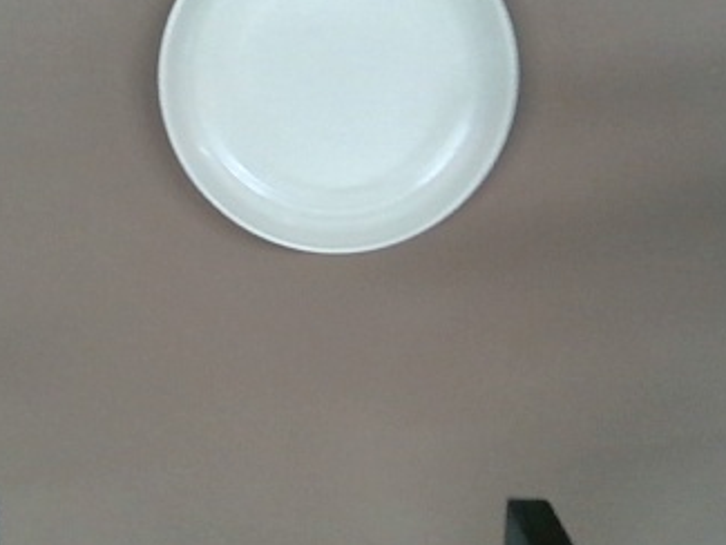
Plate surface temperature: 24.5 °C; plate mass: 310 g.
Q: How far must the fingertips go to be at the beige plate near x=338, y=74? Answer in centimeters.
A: 36.0 centimeters.
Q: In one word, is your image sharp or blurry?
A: Blurry
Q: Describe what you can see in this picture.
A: A round, pale plate, cut off by the top of the frame, sits on a plain brownish-grey surface, with a small dark object poking in at the bottom edge.
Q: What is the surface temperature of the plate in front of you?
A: 24.5 °C
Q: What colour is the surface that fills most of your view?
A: The surface is a brownish grey.
